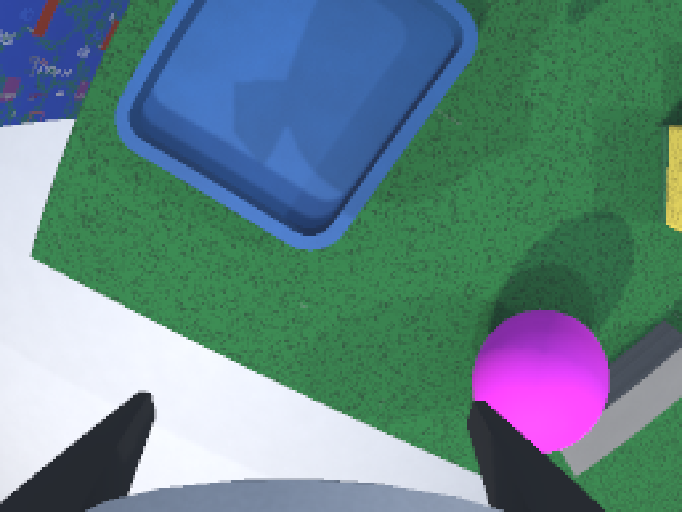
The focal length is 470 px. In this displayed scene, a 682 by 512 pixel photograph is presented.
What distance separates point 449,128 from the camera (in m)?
0.221

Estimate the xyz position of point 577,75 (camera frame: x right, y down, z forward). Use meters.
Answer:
(0.123, -0.098, 0.215)

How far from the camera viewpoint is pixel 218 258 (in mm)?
234

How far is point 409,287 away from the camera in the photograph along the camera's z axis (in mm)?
245

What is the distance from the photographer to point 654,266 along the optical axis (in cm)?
24.9

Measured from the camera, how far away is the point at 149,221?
0.226 meters

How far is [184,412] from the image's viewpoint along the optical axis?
1.232 meters

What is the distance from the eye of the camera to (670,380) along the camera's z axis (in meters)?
0.241

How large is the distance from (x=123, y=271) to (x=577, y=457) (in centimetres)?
29.5

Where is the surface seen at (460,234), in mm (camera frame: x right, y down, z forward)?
(62, -12, 238)

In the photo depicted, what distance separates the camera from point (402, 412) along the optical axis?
0.880 ft

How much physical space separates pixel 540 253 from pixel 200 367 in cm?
110.7

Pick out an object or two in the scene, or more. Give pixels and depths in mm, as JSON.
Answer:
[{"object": "tray", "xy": [295, 72], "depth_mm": 207}, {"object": "block", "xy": [638, 393], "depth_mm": 242}, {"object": "ball", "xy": [542, 378], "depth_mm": 191}]
